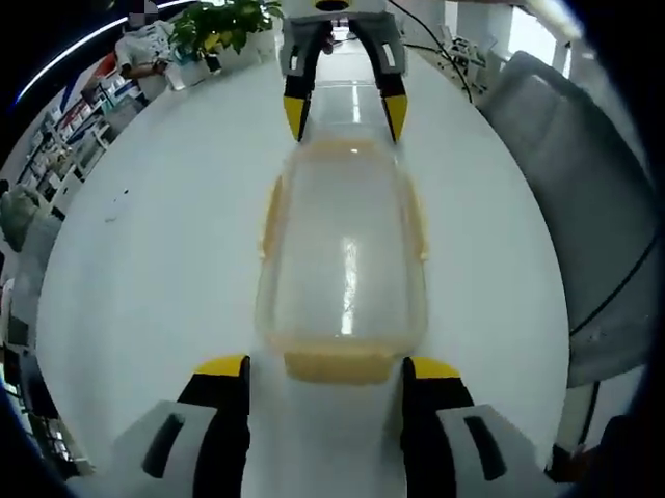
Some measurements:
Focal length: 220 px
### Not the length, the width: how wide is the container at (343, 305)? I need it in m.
roughly 0.117 m

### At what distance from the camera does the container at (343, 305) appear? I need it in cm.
The depth is 14.1 cm.

